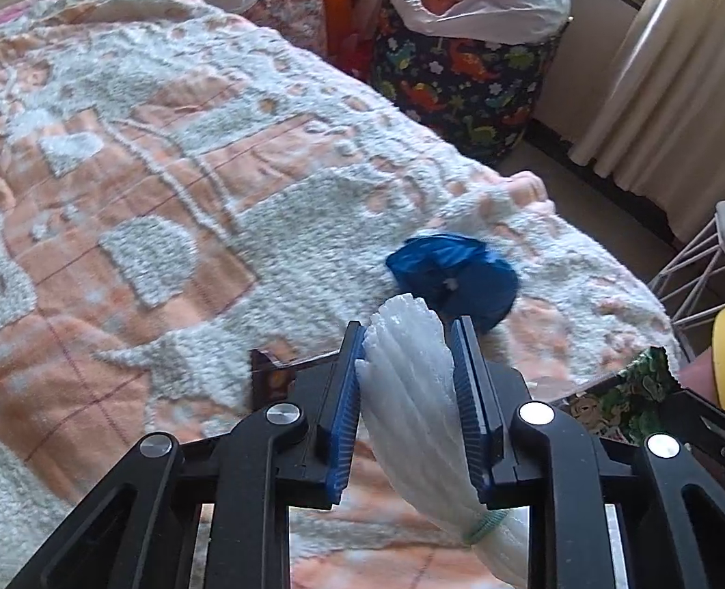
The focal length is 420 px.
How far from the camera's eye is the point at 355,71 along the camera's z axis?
135.0 cm

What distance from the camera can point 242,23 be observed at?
15.73 inches

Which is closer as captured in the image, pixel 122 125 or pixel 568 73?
pixel 122 125

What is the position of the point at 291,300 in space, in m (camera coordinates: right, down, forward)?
(-0.037, 0.004, 0.218)

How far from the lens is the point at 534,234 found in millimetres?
301

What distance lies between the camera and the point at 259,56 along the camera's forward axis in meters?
0.346

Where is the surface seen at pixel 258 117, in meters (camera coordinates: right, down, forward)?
(-0.080, -0.128, 0.287)

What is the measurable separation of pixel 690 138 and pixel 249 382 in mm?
1382

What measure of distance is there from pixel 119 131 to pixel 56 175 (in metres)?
0.063

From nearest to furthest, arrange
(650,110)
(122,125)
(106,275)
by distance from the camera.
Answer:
(106,275) < (122,125) < (650,110)

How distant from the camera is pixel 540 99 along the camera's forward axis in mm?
1216

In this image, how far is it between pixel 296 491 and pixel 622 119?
133.0 cm

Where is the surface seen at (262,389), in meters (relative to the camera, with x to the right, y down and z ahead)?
(-0.044, 0.042, 0.179)

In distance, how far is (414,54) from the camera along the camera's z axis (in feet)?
3.164

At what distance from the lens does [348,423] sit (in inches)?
3.55

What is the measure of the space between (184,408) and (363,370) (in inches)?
3.93

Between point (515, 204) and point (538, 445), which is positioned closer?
point (538, 445)

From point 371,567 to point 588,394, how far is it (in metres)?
0.119

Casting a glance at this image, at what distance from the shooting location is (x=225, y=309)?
8.10 inches

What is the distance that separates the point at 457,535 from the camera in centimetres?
10.5

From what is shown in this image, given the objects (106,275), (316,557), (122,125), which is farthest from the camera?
(122,125)

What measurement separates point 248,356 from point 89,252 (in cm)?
10.6

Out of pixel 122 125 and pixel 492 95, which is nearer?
pixel 122 125
